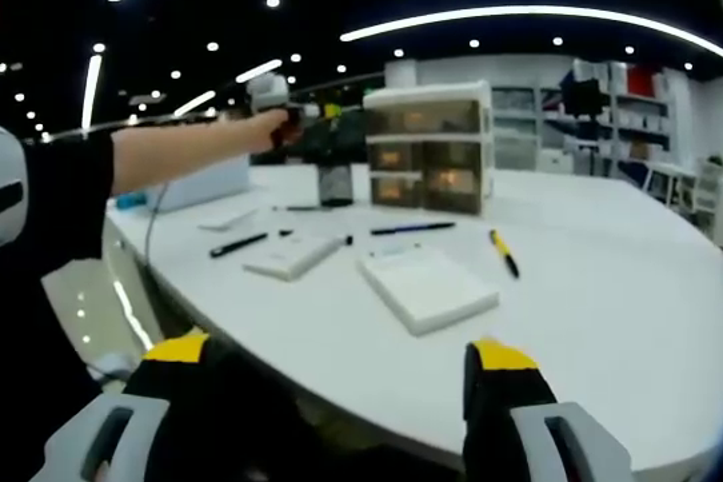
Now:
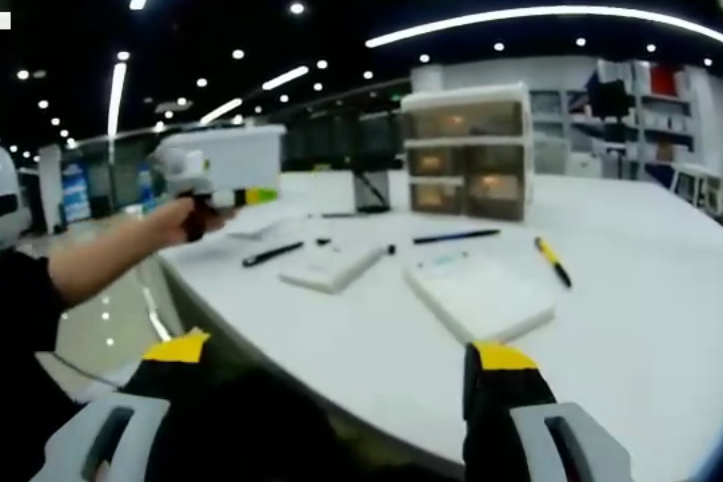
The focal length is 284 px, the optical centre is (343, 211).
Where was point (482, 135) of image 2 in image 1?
[442, 132]
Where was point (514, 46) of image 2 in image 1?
[489, 43]
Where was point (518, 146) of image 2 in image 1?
[475, 143]
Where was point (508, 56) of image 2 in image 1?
[483, 53]
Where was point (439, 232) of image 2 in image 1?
[396, 225]
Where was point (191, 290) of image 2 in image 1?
[164, 280]
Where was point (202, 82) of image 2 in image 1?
[175, 74]
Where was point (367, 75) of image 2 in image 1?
[340, 69]
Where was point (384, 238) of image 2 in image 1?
[344, 229]
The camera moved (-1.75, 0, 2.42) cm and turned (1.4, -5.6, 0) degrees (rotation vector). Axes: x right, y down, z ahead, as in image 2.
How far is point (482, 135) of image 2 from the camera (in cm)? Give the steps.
Match in image 1: (442, 132)
Lens distortion: too large to triangulate
Estimated depth ≈ 40.8 cm
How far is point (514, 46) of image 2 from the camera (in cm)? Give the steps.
Match in image 1: (489, 43)
Lens distortion: too large to triangulate
Estimated depth ≈ 377.8 cm
